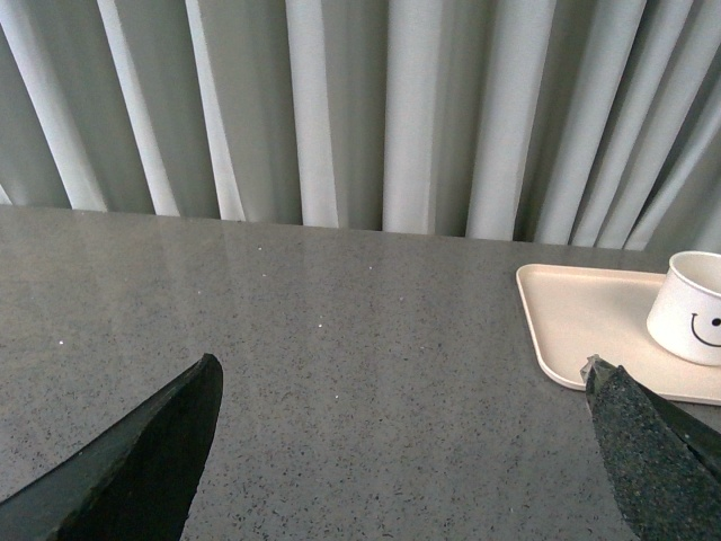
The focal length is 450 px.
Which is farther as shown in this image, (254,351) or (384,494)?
(254,351)

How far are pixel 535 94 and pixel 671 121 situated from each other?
6.53 inches

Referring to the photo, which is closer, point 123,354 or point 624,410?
point 624,410

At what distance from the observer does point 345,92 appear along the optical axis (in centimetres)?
59.8

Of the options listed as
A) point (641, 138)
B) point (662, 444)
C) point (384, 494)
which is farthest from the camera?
point (641, 138)

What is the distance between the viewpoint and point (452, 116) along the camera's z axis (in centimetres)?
60.9

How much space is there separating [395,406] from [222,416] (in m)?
0.149

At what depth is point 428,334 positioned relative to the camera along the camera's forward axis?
0.483 m

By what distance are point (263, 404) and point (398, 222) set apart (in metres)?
0.385

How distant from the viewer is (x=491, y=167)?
2.047ft

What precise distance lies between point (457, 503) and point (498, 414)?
0.096 metres

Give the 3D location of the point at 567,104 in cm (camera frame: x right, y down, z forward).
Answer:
(27.0, -22.5, 57.9)

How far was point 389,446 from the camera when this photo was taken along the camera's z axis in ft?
1.174

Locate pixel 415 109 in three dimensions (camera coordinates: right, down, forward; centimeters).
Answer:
(7.2, -21.8, 58.4)

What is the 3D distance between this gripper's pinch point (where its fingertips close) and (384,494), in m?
0.259

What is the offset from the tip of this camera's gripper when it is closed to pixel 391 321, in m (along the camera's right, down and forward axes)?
(0.027, 0.028, 0.401)

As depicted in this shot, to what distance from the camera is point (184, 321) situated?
0.499 m

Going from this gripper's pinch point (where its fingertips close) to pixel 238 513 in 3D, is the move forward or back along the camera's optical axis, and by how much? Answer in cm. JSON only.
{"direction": "forward", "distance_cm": 20.7}

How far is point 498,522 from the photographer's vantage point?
30.6cm

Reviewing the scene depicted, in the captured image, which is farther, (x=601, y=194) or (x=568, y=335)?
(x=601, y=194)

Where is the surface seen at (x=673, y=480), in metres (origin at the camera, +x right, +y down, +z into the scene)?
(0.052, 0.034, 0.074)

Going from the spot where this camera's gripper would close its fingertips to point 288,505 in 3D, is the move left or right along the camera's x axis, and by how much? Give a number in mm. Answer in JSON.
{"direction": "left", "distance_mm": 58}

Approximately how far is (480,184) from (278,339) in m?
0.370

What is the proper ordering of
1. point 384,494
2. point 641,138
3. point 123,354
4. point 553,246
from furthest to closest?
point 553,246 > point 641,138 > point 123,354 > point 384,494

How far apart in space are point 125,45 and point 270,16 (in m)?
0.191

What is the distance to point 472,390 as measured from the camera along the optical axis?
411 mm

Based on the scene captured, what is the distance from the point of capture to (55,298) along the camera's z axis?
0.538 metres
